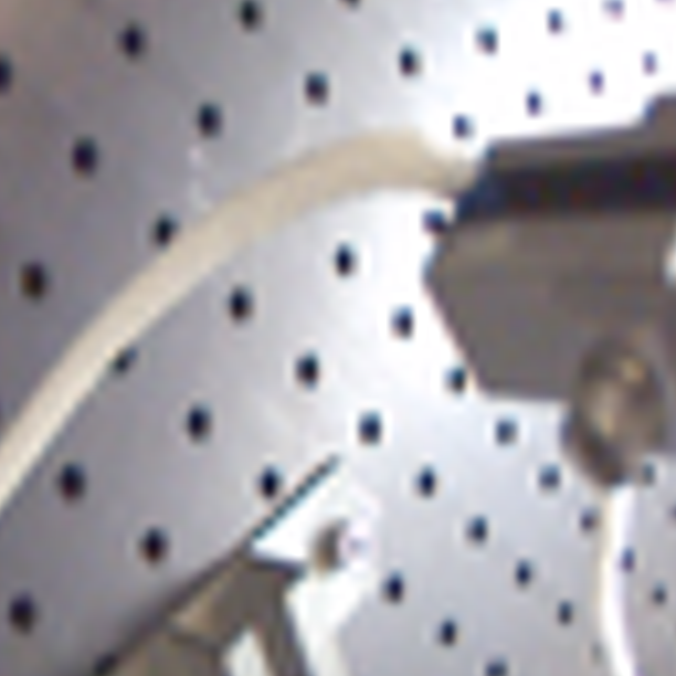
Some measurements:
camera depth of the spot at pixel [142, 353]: 25 centimeters
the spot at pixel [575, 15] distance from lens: 36 centimeters
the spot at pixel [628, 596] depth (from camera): 38 centimeters
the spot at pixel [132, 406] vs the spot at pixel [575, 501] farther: the spot at pixel [575, 501]
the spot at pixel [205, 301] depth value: 26 centimeters
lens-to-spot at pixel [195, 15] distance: 26 centimeters
